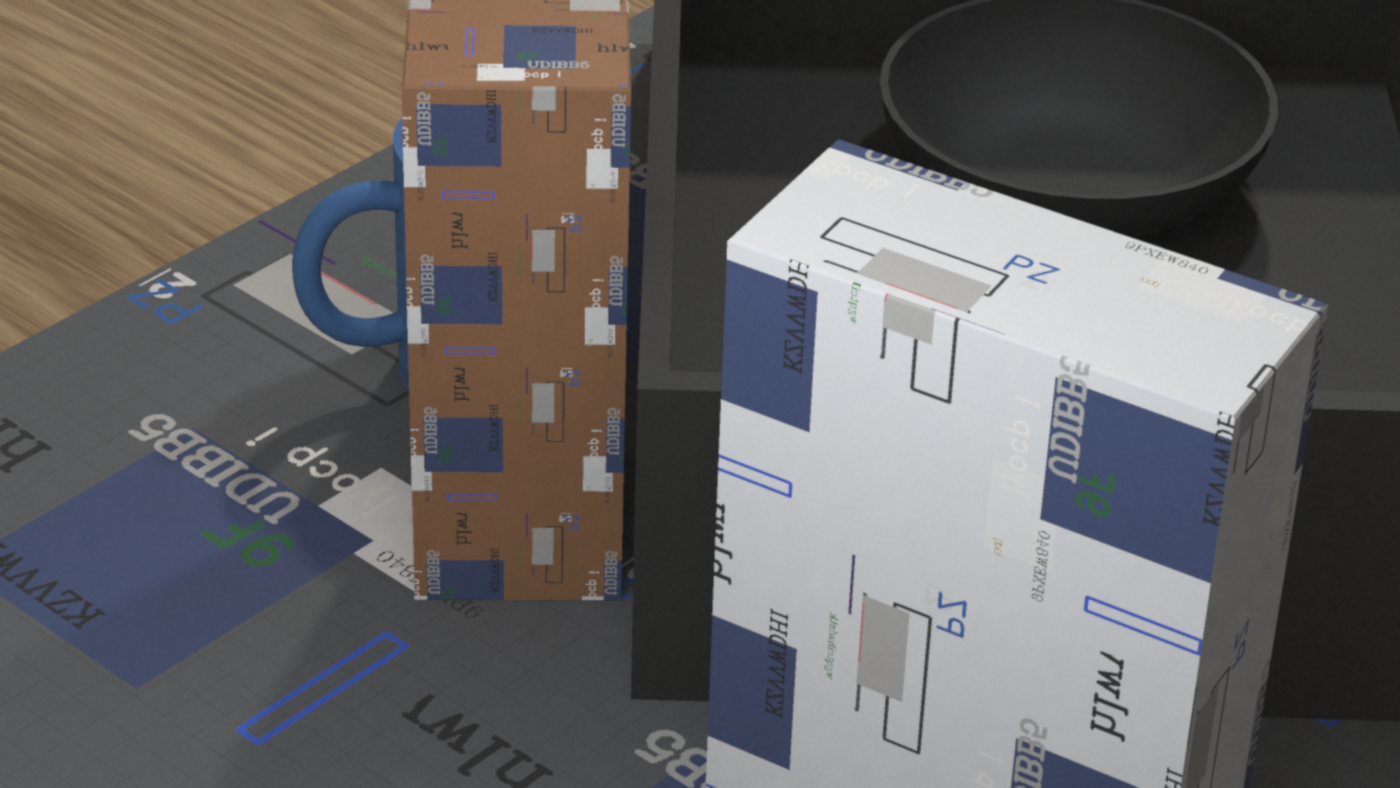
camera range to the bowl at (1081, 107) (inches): 53.8
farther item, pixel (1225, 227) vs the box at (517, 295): pixel (1225, 227)
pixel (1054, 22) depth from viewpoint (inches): 54.0
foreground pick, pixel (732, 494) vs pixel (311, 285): pixel (732, 494)
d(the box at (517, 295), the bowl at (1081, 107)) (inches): 14.8
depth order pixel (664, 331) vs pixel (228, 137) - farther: pixel (228, 137)
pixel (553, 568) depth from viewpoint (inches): 44.2
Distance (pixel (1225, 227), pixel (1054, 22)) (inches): 4.6
